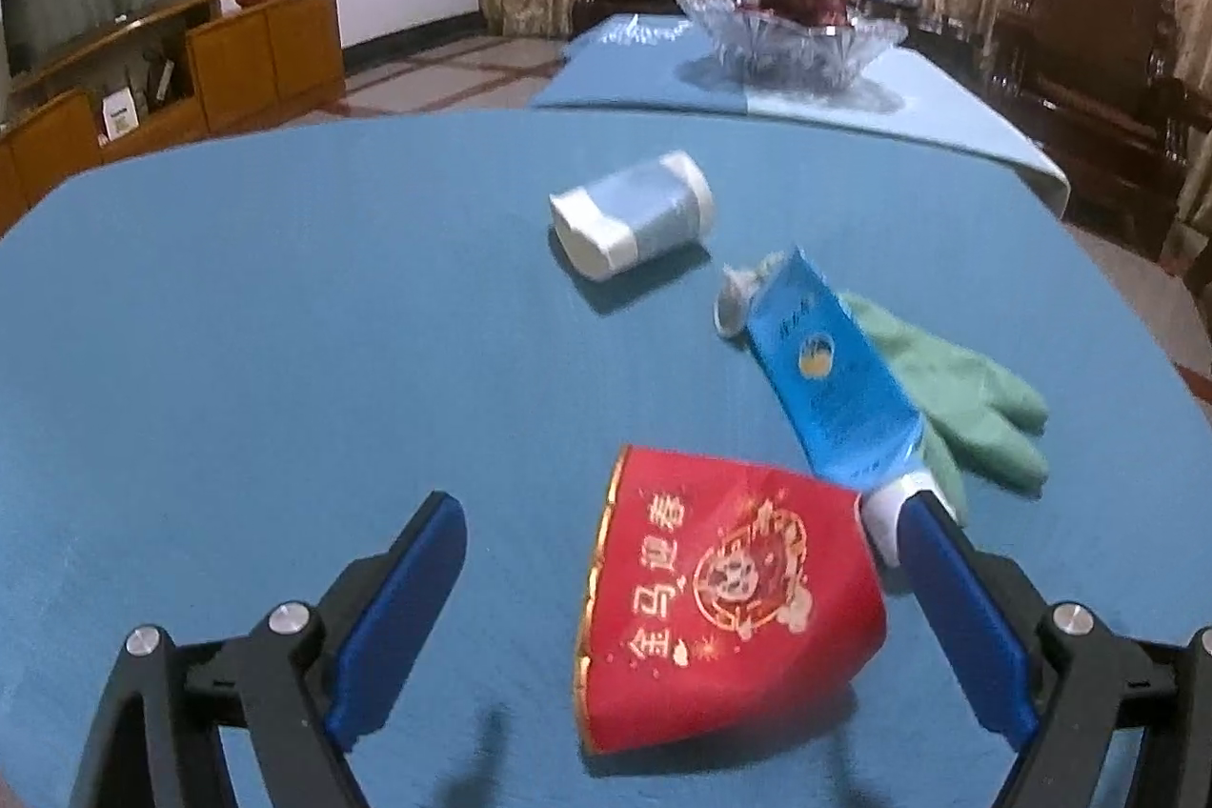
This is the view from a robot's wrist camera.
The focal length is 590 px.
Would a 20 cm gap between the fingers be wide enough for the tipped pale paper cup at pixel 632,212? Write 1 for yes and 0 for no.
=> 1
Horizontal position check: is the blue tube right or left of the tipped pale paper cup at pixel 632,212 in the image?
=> Right
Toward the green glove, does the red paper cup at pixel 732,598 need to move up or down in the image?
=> Up
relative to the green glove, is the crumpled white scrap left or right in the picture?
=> Left
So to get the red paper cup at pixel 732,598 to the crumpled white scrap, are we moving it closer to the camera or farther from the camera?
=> Farther
